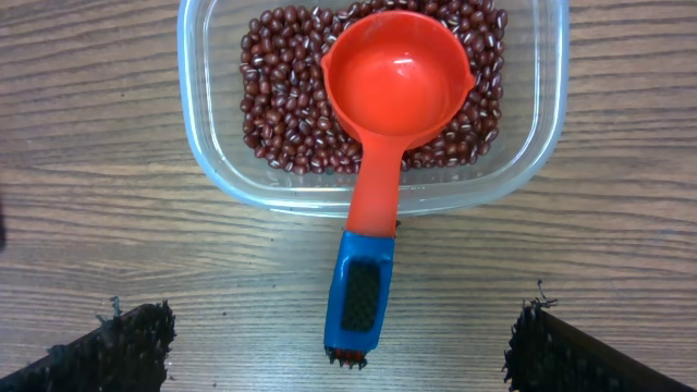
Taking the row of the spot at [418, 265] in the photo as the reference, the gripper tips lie below it.
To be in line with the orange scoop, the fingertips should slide 2.4 centimeters to the right.
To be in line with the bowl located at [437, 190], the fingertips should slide 3.9 centimeters to the right.
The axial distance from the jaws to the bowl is 6.7 centimeters.
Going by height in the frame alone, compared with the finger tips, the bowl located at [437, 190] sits higher.
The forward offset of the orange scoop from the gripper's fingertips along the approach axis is 11.5 centimeters.
